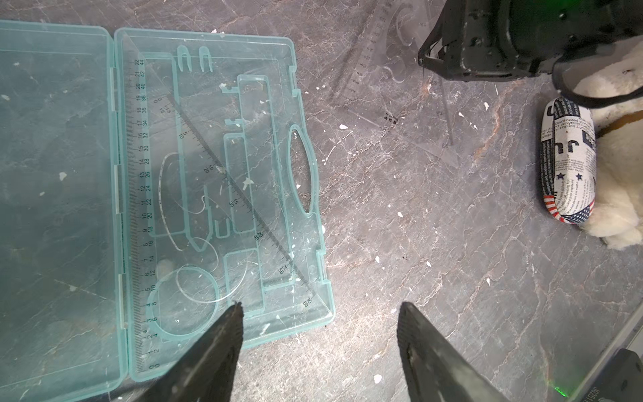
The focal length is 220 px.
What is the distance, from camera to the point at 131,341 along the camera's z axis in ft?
0.541

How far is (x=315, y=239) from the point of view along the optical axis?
0.211 m

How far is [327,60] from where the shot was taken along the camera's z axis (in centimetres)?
24.6

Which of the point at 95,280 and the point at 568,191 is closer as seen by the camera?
the point at 95,280

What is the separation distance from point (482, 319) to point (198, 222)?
30.1 cm

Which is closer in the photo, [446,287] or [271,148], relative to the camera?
[271,148]

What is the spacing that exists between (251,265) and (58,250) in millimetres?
136

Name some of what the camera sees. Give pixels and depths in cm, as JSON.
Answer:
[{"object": "dark table", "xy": [452, 261], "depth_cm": 24.4}]

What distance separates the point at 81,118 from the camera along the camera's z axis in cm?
18.0

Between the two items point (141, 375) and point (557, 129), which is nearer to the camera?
point (141, 375)

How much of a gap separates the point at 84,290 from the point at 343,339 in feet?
0.670

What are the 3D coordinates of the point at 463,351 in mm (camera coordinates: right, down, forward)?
(146, 151, 230)

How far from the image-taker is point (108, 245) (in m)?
0.171

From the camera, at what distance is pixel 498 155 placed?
285mm

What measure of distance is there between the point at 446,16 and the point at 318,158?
139 millimetres

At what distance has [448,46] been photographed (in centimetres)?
15.5

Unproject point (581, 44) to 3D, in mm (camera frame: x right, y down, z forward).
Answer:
(140, -75, 121)

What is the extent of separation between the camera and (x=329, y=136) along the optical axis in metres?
0.232
